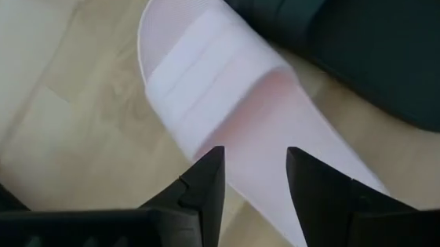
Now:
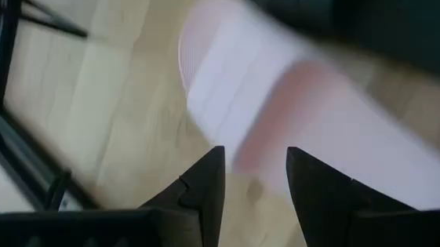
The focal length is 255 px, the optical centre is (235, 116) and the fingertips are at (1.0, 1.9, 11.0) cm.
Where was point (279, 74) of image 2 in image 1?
[256, 80]
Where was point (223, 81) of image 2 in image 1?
[195, 75]
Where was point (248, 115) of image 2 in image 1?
[219, 112]
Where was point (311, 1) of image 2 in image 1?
[290, 20]
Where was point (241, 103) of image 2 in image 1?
[212, 99]
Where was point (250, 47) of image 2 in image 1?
[229, 47]
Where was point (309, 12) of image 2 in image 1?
[286, 27]
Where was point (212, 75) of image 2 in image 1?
[182, 66]
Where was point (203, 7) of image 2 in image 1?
out of view
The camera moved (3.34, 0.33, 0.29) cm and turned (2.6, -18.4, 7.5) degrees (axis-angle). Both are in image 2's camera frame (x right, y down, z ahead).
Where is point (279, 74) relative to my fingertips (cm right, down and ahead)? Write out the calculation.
In image 1: (256, 80)
Lens distortion: small
Corrected for the turn = (256, 80) rotated by (-2.6, 18.4, -7.5) degrees = (338, 81)
Disparity in x = 338 - 279 = 59 px
Pixels from centre = 338 - 235 = 103 px
Depth = (focal length * move right - pixels from centre * move ahead) / disparity = (255 * 3.34 - 103 * 0.29) / 59 = (851.7 - 29.87) / 59 = 821.83 / 59 = 13.9 cm
Right of the camera = (x - centre x) * depth / focal length = (279 - 235) * 13.9 / 255 = 2.4 cm
Down from the camera = (y - centre y) * depth / focal length = (74 - 116) * 13.9 / 255 = -2.3 cm
From the fingertips = (right, down, depth) - fingertips = (2.4, -2.3, 13.9) - (1.0, 1.9, 11.0) = (1.4, -4.2, 2.9) cm
Is that point where the fingertips would close? no
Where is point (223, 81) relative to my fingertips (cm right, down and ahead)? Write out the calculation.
In image 1: (195, 75)
Lens distortion: small
Corrected for the turn = (195, 75) rotated by (-2.6, 18.4, -7.5) degrees = (273, 87)
Disparity in x = 273 - 223 = 50 px
Pixels from centre = 273 - 235 = 38 px
Depth = (focal length * move right - pixels from centre * move ahead) / disparity = (255 * 3.34 - 38 * 0.29) / 50 = (851.7 - 11.02) / 50 = 840.68 / 50 = 16.8 cm
Right of the camera = (x - centre x) * depth / focal length = (223 - 235) * 16.8 / 255 = -0.8 cm
Down from the camera = (y - centre y) * depth / focal length = (81 - 116) * 16.8 / 255 = -2.3 cm
From the fingertips = (right, down, depth) - fingertips = (-0.8, -2.3, 16.8) - (1.0, 1.9, 11.0) = (-1.8, -4.2, 5.8) cm
Is that point where the fingertips would close? no
